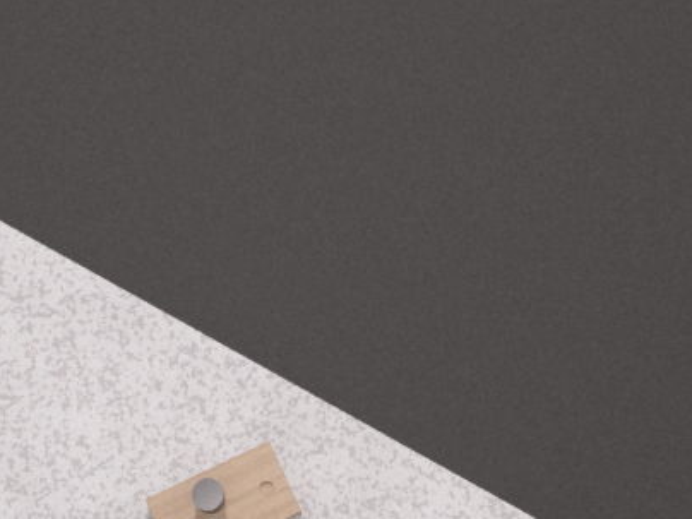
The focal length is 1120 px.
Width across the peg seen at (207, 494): 2 cm
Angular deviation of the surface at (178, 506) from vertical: 90 degrees
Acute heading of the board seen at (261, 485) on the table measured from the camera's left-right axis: 26 degrees
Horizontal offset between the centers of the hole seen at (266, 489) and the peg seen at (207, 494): 4 cm
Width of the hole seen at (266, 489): 1 cm
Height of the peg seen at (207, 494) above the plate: 3 cm
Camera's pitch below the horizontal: 73 degrees
